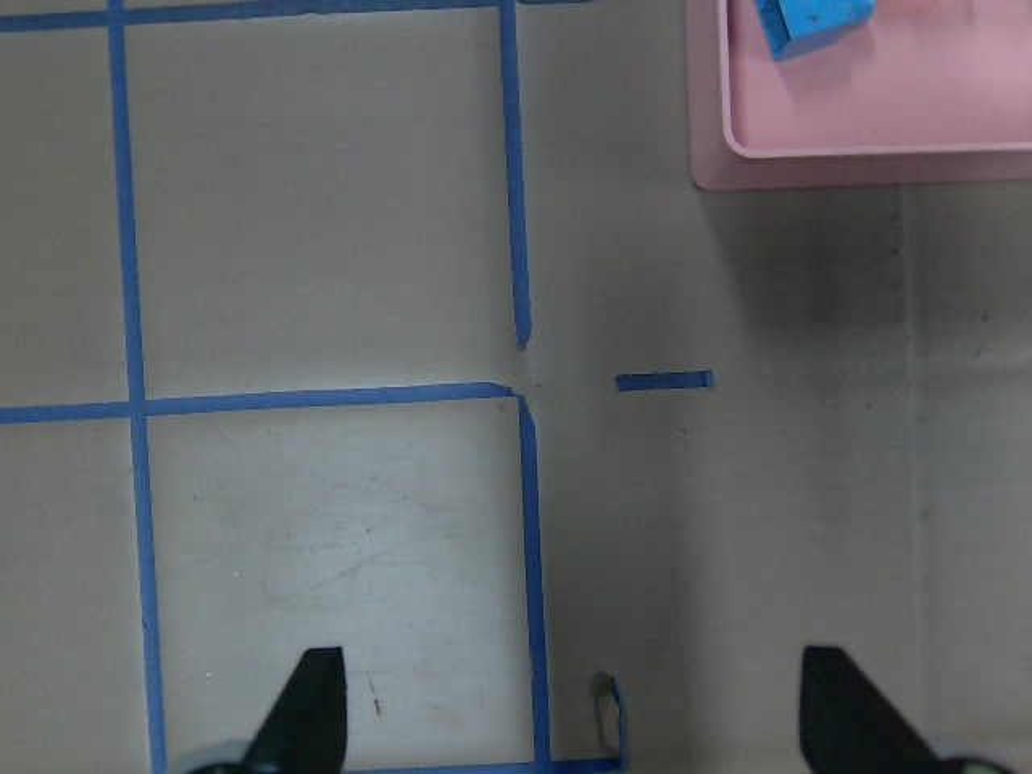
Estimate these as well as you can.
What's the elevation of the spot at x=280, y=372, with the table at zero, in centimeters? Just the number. 0.0
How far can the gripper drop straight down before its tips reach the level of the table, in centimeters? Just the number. 30.5
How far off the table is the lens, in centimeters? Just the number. 46.4
